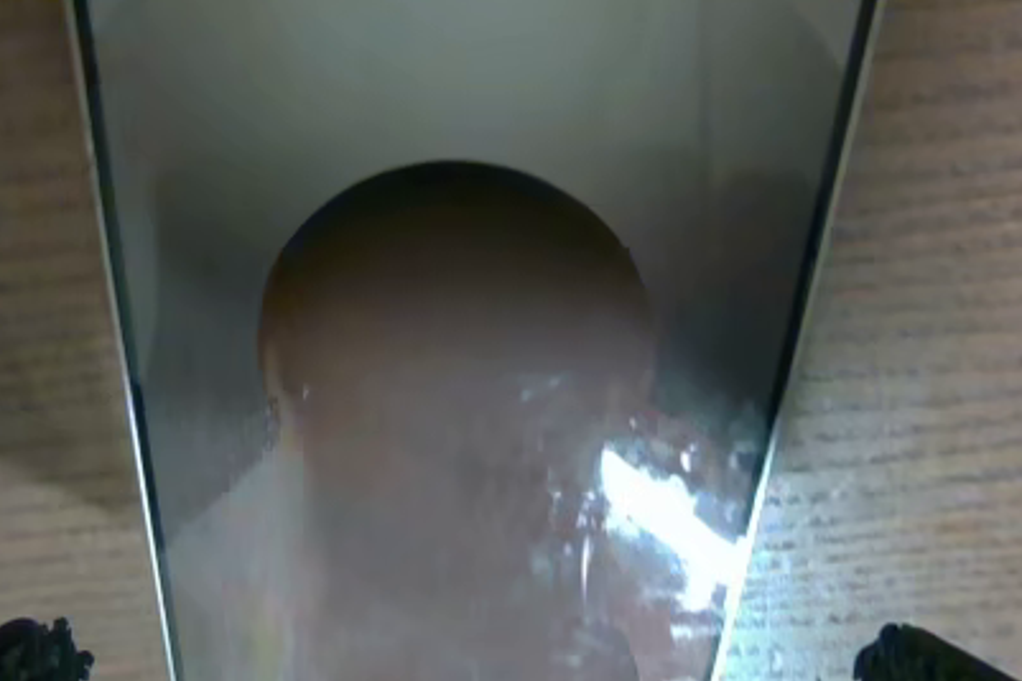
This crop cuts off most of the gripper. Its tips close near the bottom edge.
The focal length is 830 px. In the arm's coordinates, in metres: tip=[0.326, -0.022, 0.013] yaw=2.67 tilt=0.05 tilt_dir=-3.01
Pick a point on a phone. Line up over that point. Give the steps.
Phone: pixel (470, 133)
Spot straight below the gripper: (461, 586)
Gap right in the image ≈ 0.001 m
Gap up in the image ≈ 0.058 m
Image right, in the arm's axes = (cos(yaw), sin(yaw)) = (cos(2.67), sin(2.67)) = (-0.891, 0.454)
Image up, in the arm's axes = (-sin(yaw), cos(yaw)) = (-0.454, -0.891)
Move = gap right * image right + gap up * image up = 0.001 * (-0.891, 0.454) + 0.058 * (-0.454, -0.891) = (-0.027, -0.051) m
New position = tip + move = (0.326, -0.022) + (-0.027, -0.051) = (0.299, -0.073) m
Distance to move = sqrt((-0.027)^2 + (-0.051)^2) = 0.058 m
Lined up before the move (within 0.02 m)? 0.058 >= 0.02, so no
